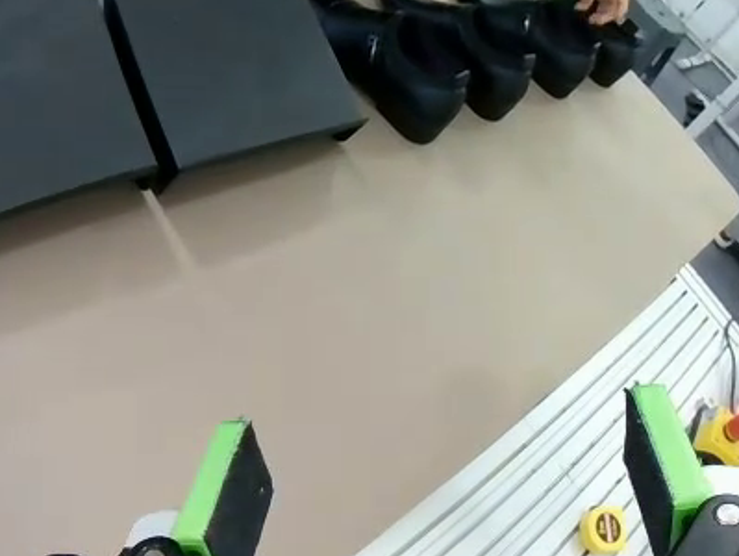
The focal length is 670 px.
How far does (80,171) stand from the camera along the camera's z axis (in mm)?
504

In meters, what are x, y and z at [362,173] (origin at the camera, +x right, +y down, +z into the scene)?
(-0.009, -0.112, 0.719)

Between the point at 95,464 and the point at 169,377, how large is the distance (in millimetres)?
95

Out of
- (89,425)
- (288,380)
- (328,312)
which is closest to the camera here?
(89,425)

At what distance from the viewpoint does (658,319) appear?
0.998 m

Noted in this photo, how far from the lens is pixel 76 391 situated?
0.483m

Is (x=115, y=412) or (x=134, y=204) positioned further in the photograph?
(x=134, y=204)

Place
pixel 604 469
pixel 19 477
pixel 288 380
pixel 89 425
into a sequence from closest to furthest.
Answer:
pixel 19 477 < pixel 89 425 < pixel 288 380 < pixel 604 469

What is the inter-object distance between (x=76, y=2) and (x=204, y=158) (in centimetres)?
19.4

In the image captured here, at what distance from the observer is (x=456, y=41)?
78.4 cm

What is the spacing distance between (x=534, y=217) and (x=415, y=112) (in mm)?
195

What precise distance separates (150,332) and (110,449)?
105 mm

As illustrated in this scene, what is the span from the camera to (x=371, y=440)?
56.4 centimetres

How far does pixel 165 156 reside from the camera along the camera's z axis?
0.566 meters

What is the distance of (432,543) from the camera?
680 mm

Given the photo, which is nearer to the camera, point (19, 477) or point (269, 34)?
point (19, 477)

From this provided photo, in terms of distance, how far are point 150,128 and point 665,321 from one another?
2.705ft

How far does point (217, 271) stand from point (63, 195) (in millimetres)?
155

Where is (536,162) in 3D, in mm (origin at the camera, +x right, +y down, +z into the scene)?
(219, -152, 857)

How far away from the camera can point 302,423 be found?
54.8cm

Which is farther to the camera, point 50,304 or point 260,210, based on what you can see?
point 260,210

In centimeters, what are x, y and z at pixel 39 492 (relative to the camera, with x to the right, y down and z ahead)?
(-24.0, 15.7, 43.2)

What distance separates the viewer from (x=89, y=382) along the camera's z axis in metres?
0.491
